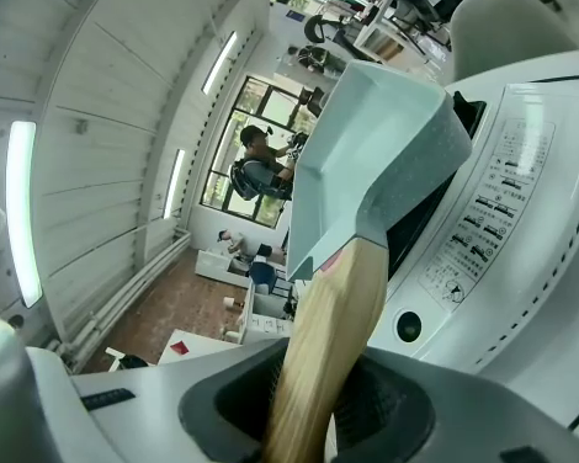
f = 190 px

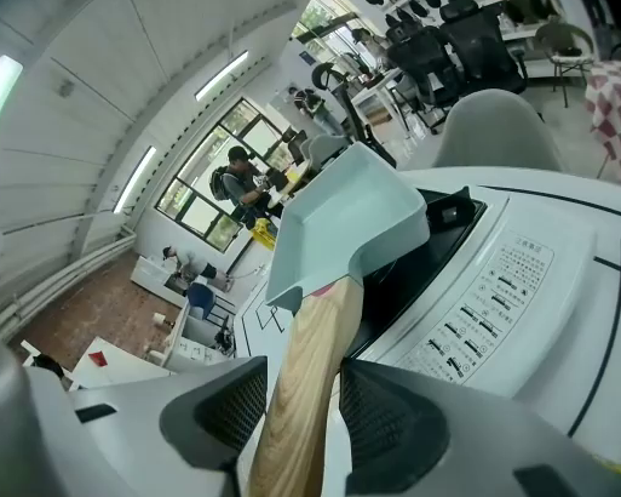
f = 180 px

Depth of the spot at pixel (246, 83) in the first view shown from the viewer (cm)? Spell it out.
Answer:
Four hundred twenty-four centimetres
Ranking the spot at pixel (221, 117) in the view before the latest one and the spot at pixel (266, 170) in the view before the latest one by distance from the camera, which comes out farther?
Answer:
The spot at pixel (221, 117) in the view before the latest one
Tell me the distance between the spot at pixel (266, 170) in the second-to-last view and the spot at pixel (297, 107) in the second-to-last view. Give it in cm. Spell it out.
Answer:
Three hundred ninety-five centimetres
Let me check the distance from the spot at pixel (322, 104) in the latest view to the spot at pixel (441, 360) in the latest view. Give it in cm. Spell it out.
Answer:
Four hundred sixty-nine centimetres
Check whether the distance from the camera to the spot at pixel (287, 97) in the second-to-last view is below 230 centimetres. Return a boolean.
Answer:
False
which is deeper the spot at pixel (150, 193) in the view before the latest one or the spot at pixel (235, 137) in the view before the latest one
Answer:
The spot at pixel (235, 137) in the view before the latest one
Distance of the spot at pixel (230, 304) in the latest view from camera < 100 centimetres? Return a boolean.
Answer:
False
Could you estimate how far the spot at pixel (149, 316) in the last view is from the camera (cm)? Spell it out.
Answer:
Two hundred forty-two centimetres
